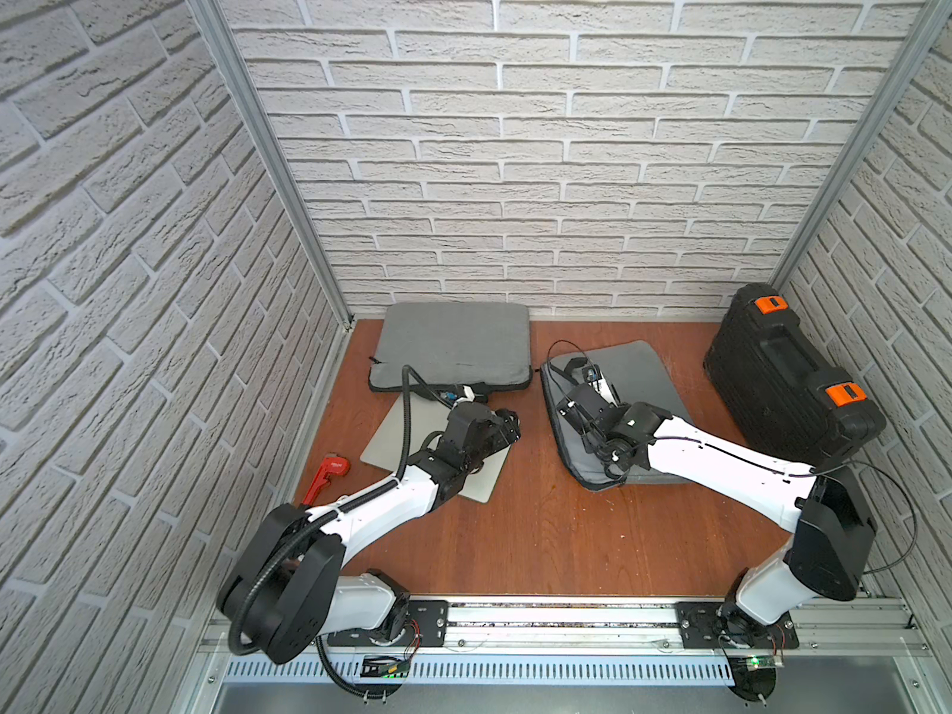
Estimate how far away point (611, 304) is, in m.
1.241
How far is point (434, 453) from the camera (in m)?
0.680
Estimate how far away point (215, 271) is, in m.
0.747
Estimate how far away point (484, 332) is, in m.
1.167
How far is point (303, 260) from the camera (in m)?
1.053
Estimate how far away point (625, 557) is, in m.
0.836
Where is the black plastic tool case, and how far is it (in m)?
(780, 394), 0.848 m
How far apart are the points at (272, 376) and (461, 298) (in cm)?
51.1
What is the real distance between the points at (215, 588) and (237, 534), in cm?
9.3
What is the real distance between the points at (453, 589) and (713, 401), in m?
0.727
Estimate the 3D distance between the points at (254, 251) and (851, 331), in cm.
123.2
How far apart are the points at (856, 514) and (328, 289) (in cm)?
118.1
